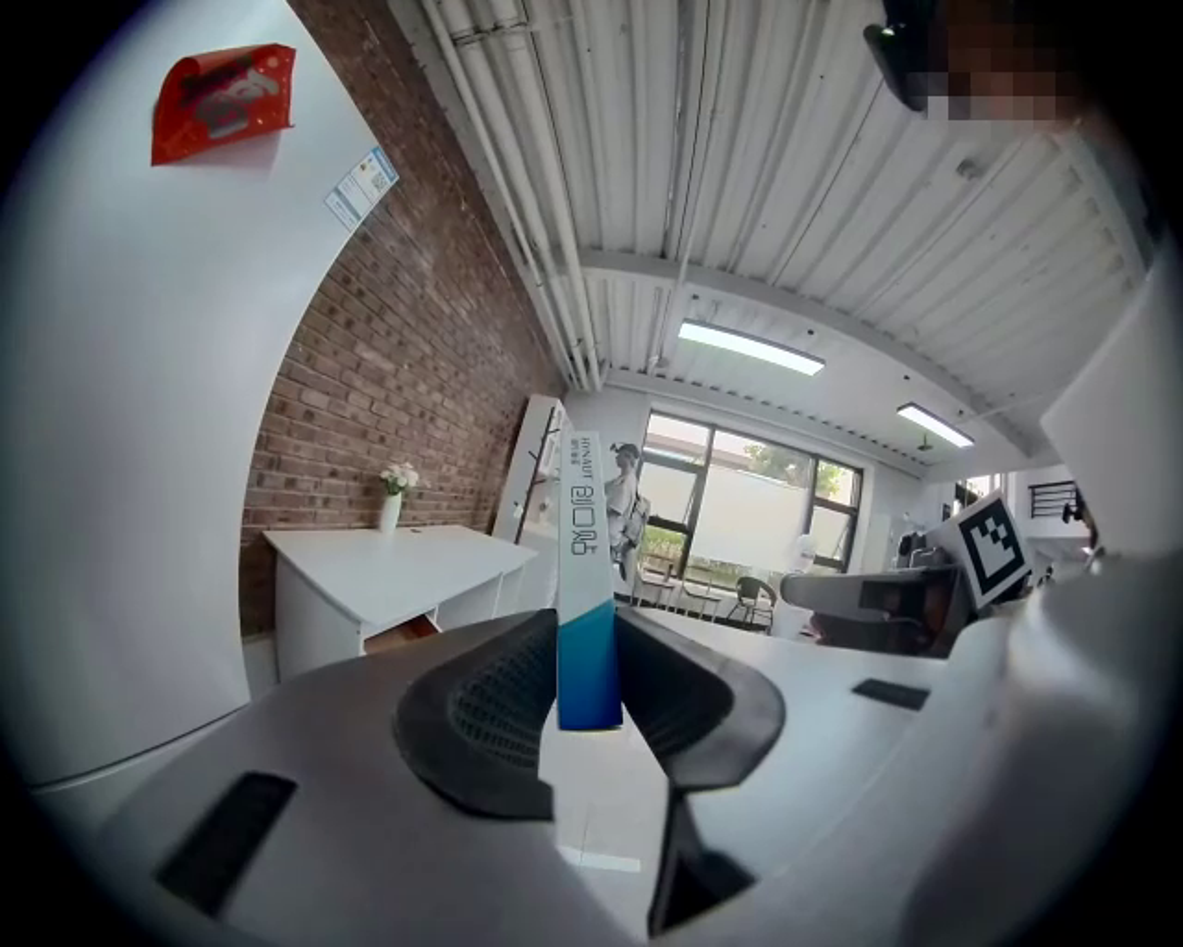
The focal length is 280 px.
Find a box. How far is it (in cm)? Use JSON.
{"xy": [586, 576], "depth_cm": 10.5}
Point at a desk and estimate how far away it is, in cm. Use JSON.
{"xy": [379, 566], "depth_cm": 76.5}
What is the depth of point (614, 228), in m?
1.556
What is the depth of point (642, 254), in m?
1.729
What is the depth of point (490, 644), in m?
0.071
